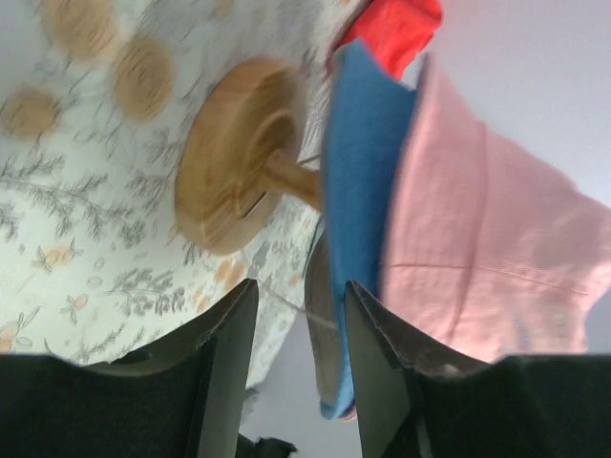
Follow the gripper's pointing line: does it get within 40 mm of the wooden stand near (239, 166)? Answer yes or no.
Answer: No
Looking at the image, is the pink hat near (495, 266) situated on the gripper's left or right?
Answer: Right
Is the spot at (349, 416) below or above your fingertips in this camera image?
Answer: Below
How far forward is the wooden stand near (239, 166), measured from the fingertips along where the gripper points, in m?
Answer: 0.117 m
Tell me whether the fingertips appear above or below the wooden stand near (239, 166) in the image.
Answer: Below
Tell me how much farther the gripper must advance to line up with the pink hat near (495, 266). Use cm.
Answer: 4.4 cm
